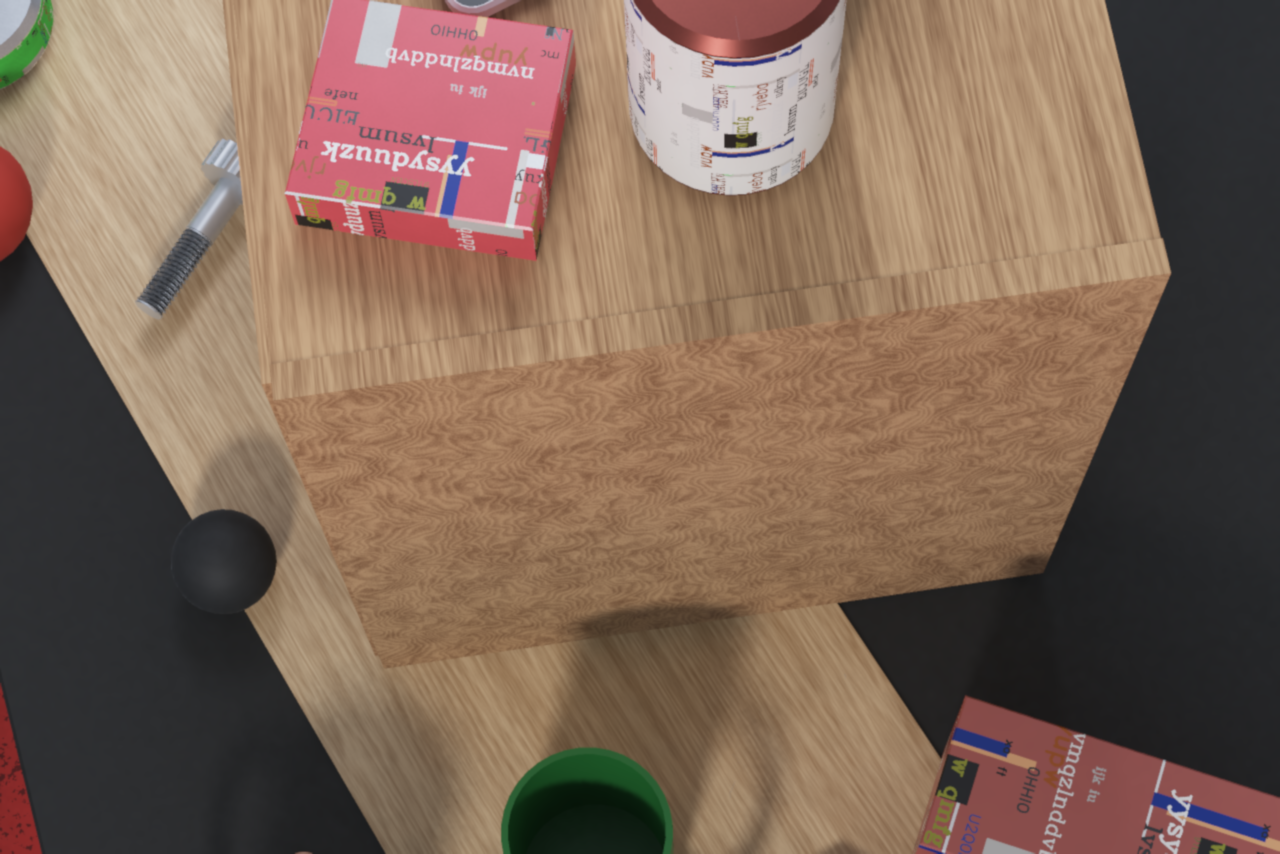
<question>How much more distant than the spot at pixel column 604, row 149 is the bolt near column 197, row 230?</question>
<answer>13.9 in</answer>
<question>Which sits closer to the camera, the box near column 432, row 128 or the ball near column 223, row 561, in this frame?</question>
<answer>The box</answer>
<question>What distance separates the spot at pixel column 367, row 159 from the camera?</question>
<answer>35.9 in</answer>
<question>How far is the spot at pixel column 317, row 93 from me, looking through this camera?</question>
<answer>36.3 in</answer>
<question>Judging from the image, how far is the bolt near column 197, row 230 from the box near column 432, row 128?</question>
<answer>16.0 in</answer>
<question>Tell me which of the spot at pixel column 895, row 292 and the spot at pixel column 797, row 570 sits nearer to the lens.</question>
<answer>The spot at pixel column 895, row 292</answer>
